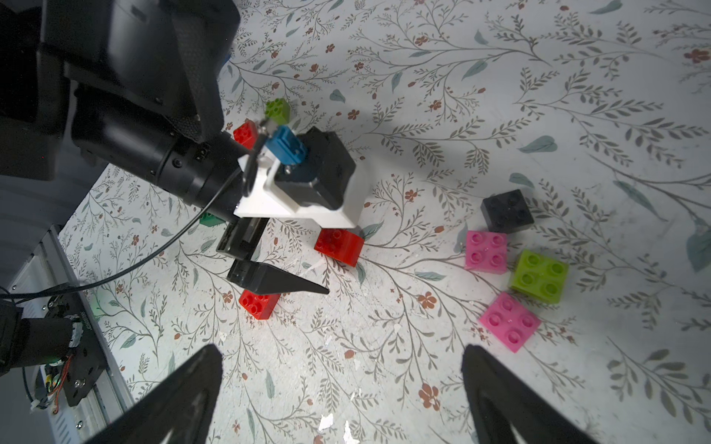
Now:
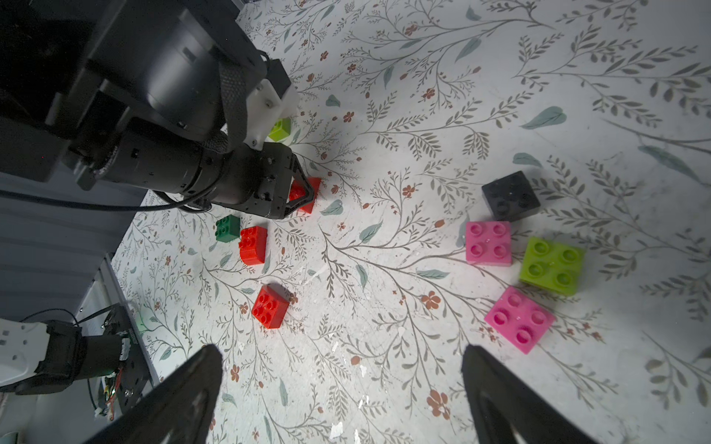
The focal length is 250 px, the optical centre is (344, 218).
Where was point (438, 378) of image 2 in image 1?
[430, 372]
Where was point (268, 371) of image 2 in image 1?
[253, 362]
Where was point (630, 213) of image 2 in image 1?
[603, 236]
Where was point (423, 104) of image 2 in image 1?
[429, 114]
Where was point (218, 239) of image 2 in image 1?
[201, 222]
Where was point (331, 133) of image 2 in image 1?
[334, 128]
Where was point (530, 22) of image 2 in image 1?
[532, 56]
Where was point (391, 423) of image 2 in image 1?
[382, 415]
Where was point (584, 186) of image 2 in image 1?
[568, 209]
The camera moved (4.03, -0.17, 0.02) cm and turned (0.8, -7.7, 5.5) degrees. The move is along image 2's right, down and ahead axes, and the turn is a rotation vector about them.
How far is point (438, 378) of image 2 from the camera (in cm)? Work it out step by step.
Match in image 1: (430, 372)
Lens distortion: small, but non-square pixels can throw off triangulation
Depth ≈ 20.9 cm
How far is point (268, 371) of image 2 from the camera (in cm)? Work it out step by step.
Match in image 1: (253, 362)
Lens distortion: small, but non-square pixels can throw off triangulation
Depth ≈ 29.6 cm
